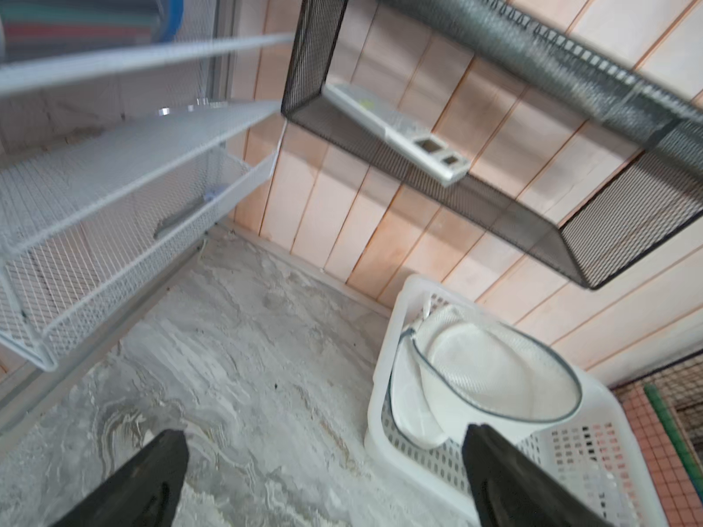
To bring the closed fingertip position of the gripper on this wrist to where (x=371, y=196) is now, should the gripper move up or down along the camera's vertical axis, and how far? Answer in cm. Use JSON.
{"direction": "up", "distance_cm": 14.6}

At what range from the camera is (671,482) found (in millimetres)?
401

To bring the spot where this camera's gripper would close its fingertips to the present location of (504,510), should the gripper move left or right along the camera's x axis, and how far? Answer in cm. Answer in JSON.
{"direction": "right", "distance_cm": 4.9}

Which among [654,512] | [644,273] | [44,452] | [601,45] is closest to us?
[44,452]

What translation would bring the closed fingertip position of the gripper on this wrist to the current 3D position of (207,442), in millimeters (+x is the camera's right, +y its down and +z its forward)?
(-147, 128, 206)

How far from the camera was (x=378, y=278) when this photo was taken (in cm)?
53.3

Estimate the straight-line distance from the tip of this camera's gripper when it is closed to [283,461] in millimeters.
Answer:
282

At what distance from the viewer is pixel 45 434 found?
250 mm

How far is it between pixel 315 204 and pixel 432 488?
14.63 inches

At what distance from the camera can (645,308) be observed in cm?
46.3

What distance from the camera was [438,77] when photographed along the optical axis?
0.361 metres

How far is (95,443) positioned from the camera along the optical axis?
0.261m

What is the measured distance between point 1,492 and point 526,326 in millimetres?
661

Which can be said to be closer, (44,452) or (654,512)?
(44,452)

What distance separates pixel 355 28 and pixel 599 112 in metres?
0.260

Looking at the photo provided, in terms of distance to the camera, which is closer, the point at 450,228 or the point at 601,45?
the point at 601,45

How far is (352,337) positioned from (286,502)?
22.2 centimetres

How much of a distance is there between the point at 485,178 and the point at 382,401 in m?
0.293

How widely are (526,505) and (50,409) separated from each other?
398 mm

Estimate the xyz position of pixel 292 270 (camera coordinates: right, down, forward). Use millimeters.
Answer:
(-107, 12, 512)

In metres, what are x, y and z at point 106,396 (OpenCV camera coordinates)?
(-0.261, 0.132, 0.287)

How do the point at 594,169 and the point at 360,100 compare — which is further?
the point at 594,169

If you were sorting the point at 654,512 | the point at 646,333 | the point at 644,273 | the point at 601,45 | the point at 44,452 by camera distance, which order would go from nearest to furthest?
the point at 44,452 → the point at 601,45 → the point at 654,512 → the point at 644,273 → the point at 646,333

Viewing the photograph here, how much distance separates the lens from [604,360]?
522 millimetres

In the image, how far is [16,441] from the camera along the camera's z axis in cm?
23.9

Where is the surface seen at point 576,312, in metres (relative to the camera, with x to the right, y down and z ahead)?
(0.342, 0.072, 0.488)

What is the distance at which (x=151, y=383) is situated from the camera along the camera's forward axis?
0.312 m
